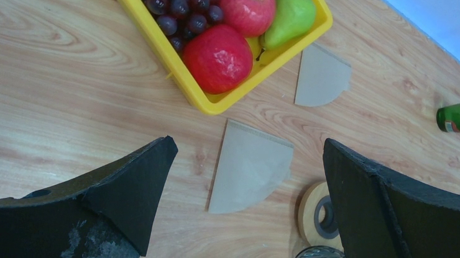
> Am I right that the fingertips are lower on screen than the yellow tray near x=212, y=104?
Yes
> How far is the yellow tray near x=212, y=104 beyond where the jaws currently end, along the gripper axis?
0.100m
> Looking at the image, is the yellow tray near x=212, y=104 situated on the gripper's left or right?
Left
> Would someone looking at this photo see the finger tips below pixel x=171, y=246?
No
